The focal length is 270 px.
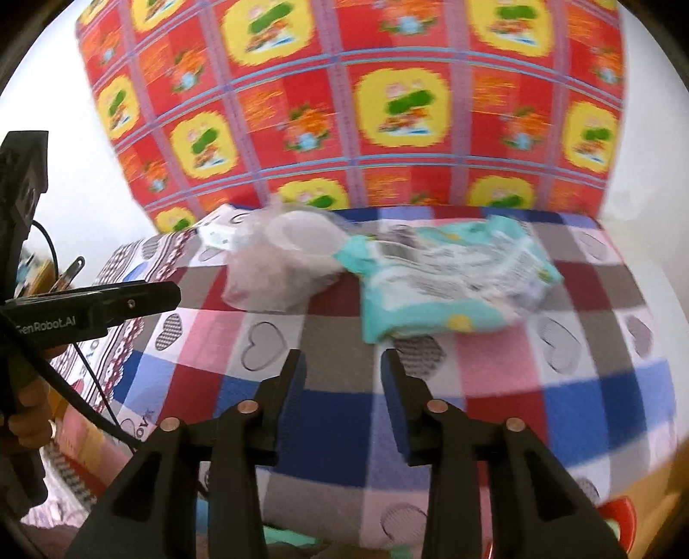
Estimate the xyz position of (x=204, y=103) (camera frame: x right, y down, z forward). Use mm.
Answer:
(-198, -259, 264)

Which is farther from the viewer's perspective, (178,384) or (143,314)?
(178,384)

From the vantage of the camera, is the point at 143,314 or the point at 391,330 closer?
the point at 143,314

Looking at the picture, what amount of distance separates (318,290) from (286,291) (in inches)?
1.64

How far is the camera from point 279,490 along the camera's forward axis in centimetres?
15.5

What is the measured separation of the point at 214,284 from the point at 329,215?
0.181m

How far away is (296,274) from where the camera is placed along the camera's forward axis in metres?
0.247

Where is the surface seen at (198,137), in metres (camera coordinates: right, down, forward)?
(-0.222, -0.228, 0.306)

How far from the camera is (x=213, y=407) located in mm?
212

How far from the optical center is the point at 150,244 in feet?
1.455

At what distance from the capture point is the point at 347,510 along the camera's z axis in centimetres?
14.1

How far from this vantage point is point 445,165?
0.315 metres

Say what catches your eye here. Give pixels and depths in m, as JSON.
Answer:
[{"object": "teal packet", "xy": [448, 280], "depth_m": 0.224}, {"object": "plastic bag", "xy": [280, 267], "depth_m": 0.240}]

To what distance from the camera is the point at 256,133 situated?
306 millimetres

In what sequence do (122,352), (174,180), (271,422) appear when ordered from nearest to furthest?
(271,422), (122,352), (174,180)

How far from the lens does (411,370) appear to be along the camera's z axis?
0.211 m

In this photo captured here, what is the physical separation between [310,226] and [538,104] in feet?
1.144

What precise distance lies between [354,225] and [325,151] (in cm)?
11.1
